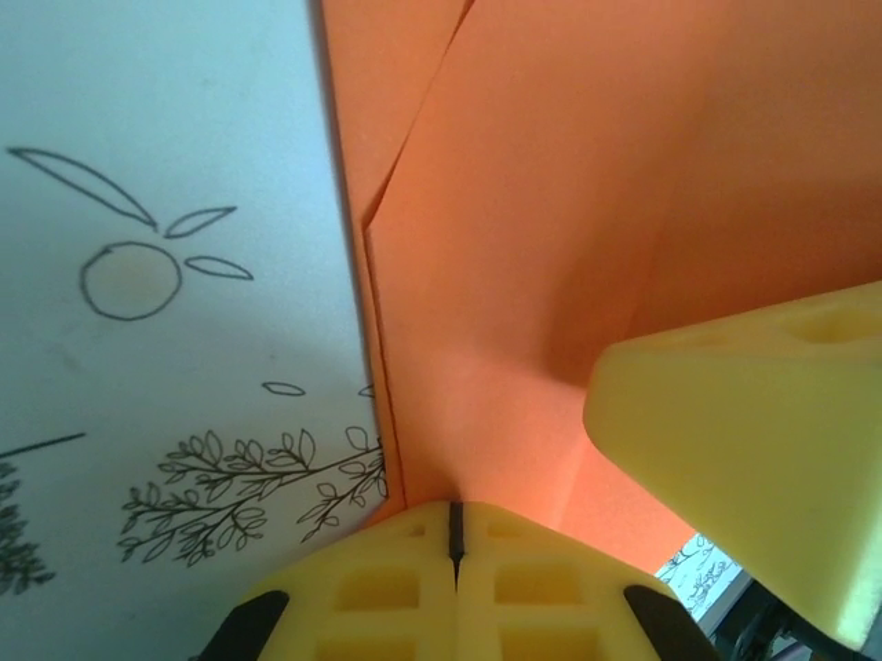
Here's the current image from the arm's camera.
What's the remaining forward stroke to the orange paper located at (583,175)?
Something like 1.6 centimeters.

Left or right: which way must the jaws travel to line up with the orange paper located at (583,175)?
Right!

